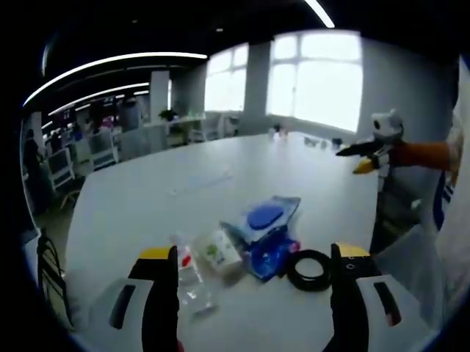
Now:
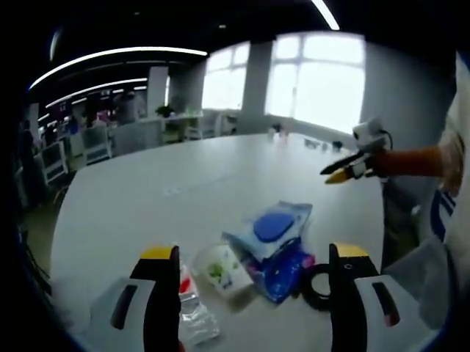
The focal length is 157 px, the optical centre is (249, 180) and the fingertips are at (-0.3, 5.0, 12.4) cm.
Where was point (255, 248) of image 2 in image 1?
[246, 234]
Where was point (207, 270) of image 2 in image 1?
[205, 250]
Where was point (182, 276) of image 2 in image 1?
[183, 256]
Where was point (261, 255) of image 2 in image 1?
[250, 239]
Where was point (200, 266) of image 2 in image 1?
[200, 248]
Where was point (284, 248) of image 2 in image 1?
[271, 234]
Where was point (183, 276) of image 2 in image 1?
[185, 254]
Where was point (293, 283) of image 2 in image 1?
[279, 264]
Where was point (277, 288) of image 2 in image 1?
[265, 268]
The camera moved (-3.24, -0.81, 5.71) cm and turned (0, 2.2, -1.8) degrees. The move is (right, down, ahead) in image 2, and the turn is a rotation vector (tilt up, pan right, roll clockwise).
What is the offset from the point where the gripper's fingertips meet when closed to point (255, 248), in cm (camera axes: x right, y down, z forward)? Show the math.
In image 1: (246, 234)
Lens distortion: small
Without the rotation = (246, 234) rotated by (0, -2.2, 1.8) degrees = (238, 234)
Parallax in x = 238 - 255 = -17 px
Pixels from centre = 238 - 249 = -11 px
Depth = (focal length * move right - pixels from centre * move ahead) / parallax = (157 * (-3.24) - (-11) * 5.71) / (-17) = (-508.68 - (-62.81)) / (-17) = -445.87 / (-17) = 26.2 cm
Right of the camera: about 1.1 cm
Down from the camera: about 12.1 cm
From the fingertips = (right, down, depth) - fingertips = (1.1, 12.1, 26.2) - (-0.3, 5.0, 12.4) = (1.4, 7.1, 13.8) cm
Between the fingers? no
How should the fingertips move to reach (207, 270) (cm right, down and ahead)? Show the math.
In image 1: (205, 250)
Lens distortion: too large to triangulate
Depth by eye: about 19.3 cm
Right of the camera: about -6.1 cm
Down from the camera: about 13.0 cm
From the fingertips = (right, down, depth) - fingertips = (-6.1, 13.0, 19.3) - (-0.3, 5.0, 12.4) = (-5.8, 8.0, 6.9) cm
Between the fingers? no
